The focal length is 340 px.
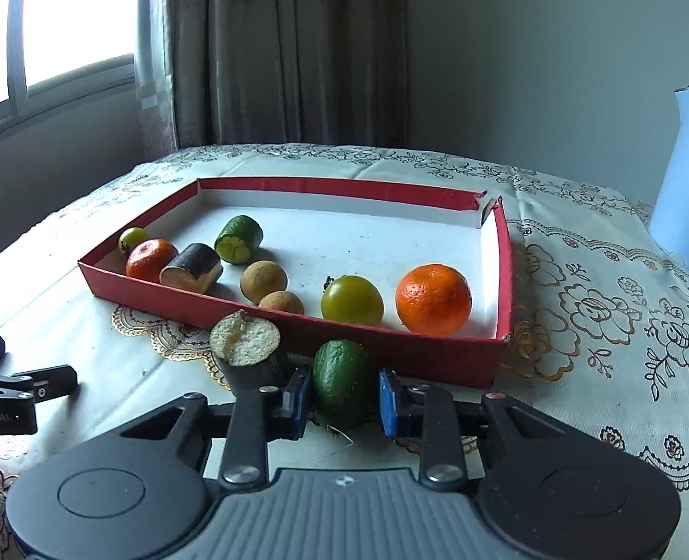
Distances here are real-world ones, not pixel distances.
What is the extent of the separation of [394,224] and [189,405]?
0.26 m

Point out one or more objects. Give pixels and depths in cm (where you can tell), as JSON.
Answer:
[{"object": "light blue jug", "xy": [687, 176]}, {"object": "red tray", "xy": [443, 350], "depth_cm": 15.6}]

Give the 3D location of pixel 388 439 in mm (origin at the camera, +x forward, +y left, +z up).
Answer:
(146, -20, -73)

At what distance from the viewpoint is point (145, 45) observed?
617mm

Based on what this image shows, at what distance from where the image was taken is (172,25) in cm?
56.4

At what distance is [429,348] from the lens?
6.19 inches

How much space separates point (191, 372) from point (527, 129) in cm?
112.9

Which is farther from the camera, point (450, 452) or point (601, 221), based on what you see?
point (601, 221)

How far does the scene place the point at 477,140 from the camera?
1063 millimetres

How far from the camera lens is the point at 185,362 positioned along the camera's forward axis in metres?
0.19

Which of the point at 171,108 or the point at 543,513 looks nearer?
the point at 543,513

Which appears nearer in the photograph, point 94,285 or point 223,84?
point 94,285

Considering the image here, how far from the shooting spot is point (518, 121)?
3.030 feet

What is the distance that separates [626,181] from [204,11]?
1.23 metres

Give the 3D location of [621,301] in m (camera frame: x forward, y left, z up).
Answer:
(0.220, -0.232, -0.016)

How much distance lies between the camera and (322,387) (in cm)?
12.8

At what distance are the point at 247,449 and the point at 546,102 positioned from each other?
1.16m

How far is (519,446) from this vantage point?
6.0cm
